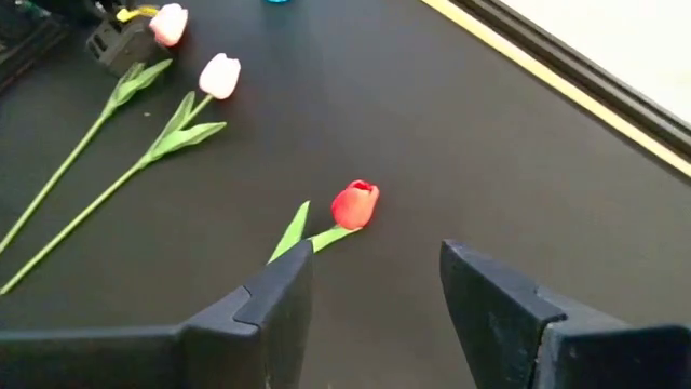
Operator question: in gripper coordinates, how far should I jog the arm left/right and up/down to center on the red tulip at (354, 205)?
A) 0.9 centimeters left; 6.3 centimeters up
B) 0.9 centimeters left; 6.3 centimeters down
B) 0.9 centimeters left; 6.3 centimeters down
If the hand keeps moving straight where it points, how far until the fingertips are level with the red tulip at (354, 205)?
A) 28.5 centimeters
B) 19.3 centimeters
B) 19.3 centimeters
